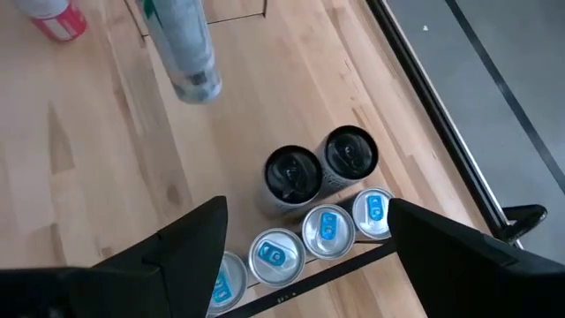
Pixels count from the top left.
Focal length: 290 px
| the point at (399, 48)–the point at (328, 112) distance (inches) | 8 |
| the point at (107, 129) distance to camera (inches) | 17 |
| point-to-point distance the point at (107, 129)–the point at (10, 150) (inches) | 5 |
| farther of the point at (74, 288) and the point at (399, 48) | point at (399, 48) |
